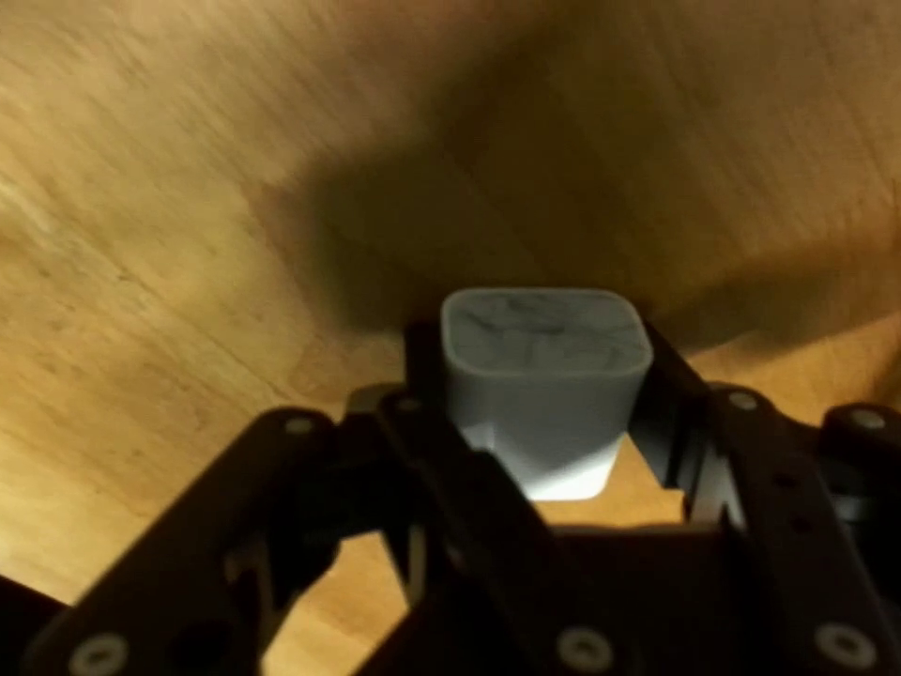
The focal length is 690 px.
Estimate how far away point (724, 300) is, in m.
0.154
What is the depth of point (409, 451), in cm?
10.4
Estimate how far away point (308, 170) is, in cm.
13.6
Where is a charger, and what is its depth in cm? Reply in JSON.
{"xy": [548, 423], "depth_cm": 14.1}
